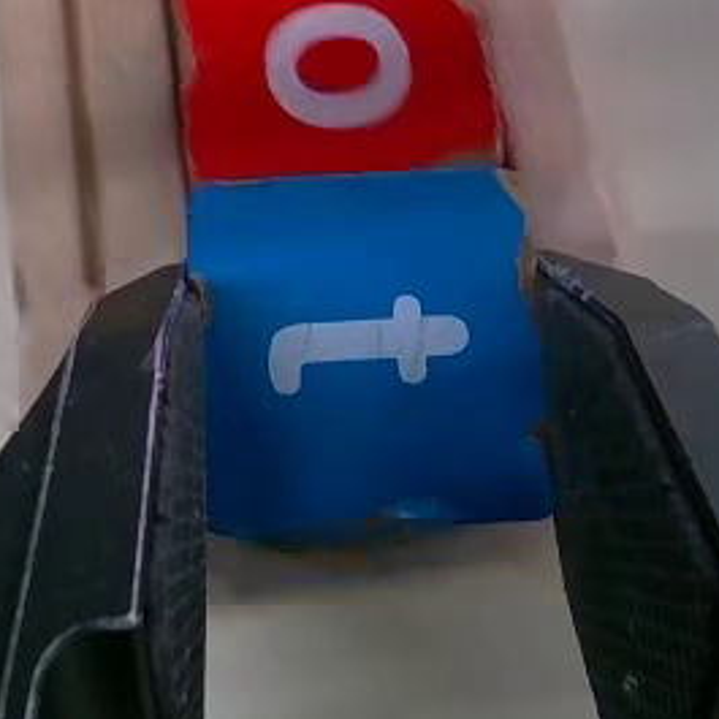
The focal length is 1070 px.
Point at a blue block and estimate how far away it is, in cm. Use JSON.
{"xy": [397, 411], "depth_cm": 9.1}
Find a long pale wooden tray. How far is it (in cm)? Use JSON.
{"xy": [82, 44], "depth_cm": 12.0}
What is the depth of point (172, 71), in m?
0.120
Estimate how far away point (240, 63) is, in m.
0.109
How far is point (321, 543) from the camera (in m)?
0.104
